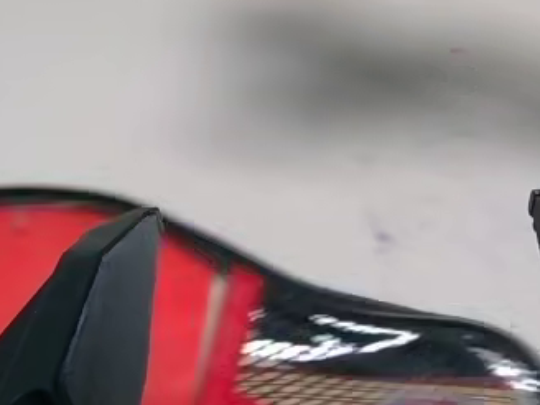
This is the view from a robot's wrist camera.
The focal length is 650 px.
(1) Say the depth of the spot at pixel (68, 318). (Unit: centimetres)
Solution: 8.7
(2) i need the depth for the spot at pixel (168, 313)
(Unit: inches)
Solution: 9.2
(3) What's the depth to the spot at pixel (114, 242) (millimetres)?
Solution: 104
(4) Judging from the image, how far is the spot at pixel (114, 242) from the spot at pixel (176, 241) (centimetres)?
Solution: 15.3
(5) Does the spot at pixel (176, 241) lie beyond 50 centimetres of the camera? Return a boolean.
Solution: false
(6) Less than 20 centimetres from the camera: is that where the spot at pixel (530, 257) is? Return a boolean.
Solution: false
